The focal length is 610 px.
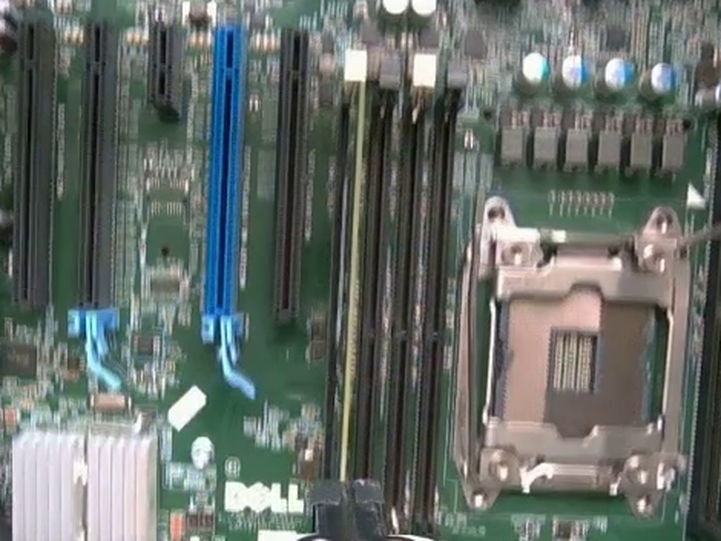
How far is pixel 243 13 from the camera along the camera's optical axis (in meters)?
0.196

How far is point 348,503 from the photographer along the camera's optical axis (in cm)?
13.5

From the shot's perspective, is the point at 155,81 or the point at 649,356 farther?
the point at 649,356

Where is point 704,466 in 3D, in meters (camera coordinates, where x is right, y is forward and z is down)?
(0.114, 0.205, 0.065)

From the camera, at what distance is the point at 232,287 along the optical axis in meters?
0.189

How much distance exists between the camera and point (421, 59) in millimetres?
181

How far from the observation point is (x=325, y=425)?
19.7 cm

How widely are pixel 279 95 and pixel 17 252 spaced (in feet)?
0.317

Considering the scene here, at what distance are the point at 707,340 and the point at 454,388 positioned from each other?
0.285 feet

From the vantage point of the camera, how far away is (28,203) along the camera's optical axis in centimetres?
18.3

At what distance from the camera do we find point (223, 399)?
0.195 metres

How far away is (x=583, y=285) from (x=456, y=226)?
0.046m

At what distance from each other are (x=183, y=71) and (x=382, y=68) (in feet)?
0.212

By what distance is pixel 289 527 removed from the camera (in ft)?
0.649

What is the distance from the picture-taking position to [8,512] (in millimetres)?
188

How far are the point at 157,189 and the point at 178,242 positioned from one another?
19 mm

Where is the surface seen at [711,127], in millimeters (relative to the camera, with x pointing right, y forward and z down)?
(115, 210, -47)

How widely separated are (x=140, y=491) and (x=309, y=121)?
13.1 cm

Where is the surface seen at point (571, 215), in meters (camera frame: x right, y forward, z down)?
(0.069, 0.205, -0.018)
